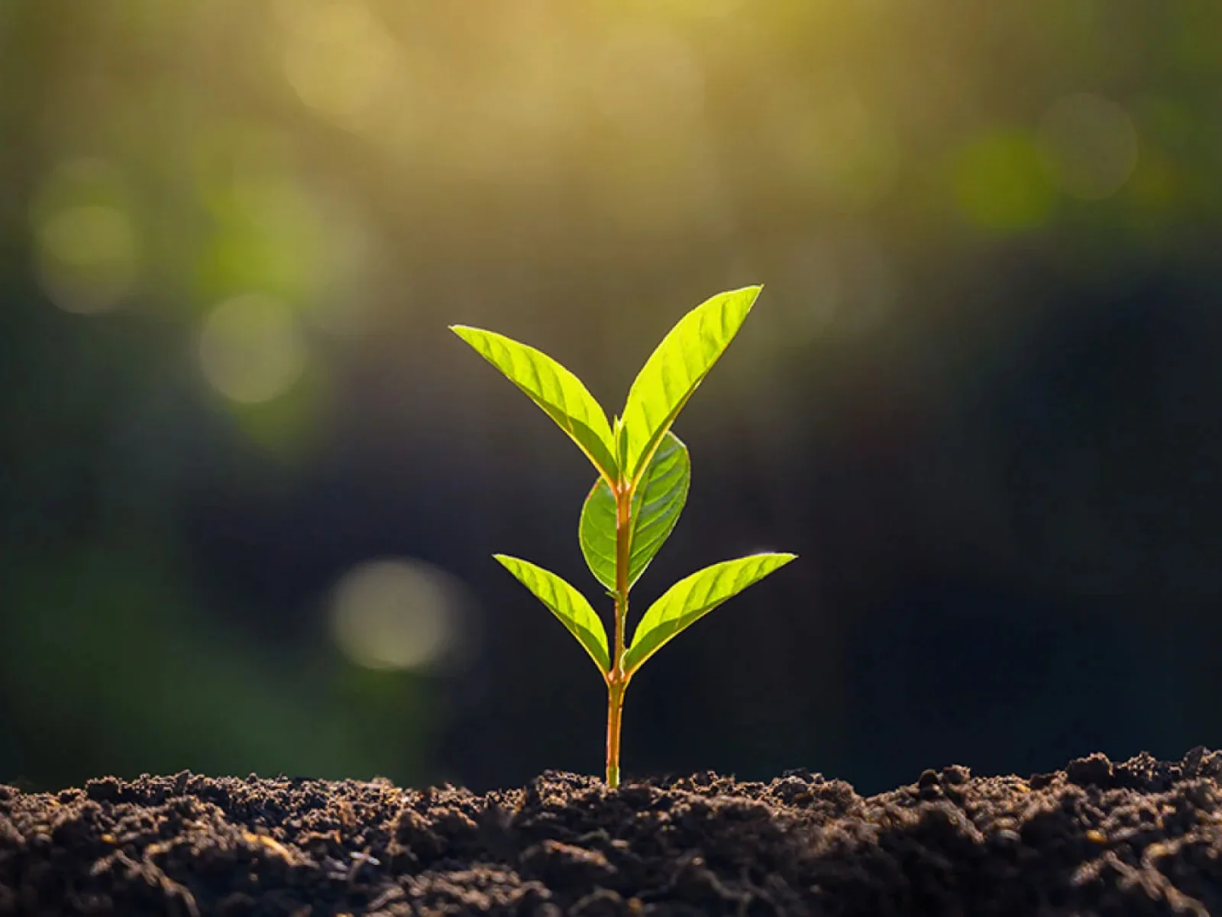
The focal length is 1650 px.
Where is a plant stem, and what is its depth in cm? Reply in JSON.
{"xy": [620, 629], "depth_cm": 34.4}
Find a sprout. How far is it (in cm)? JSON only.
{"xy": [631, 492], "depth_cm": 34.8}
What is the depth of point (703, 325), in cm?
33.0
